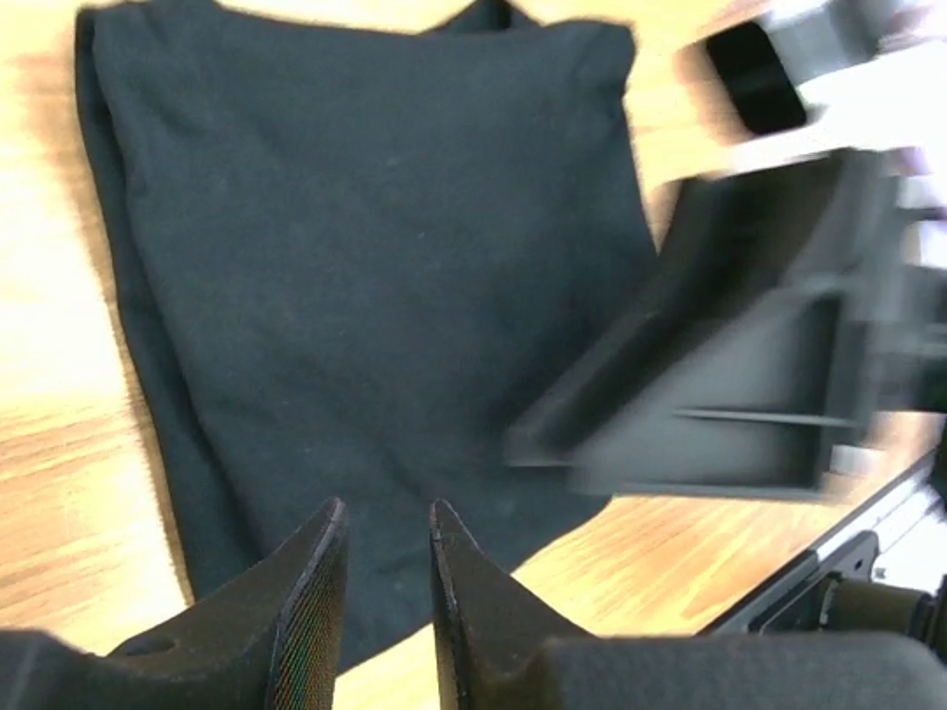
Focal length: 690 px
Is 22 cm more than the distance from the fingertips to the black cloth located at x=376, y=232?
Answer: yep
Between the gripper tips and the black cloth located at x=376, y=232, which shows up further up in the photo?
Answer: the black cloth located at x=376, y=232
